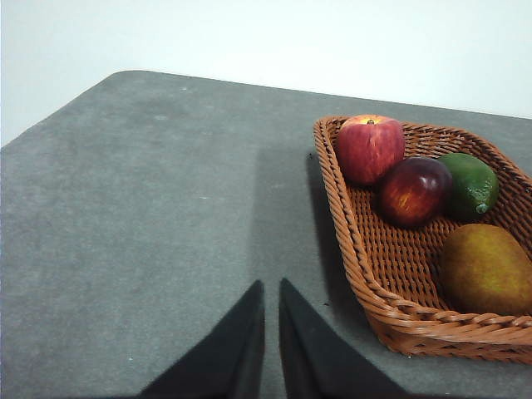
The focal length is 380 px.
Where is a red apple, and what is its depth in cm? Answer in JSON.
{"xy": [370, 145], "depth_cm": 36.2}
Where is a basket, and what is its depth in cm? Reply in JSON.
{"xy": [391, 262], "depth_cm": 30.6}
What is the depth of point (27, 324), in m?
0.23
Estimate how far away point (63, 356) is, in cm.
21.6
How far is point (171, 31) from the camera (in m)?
0.65
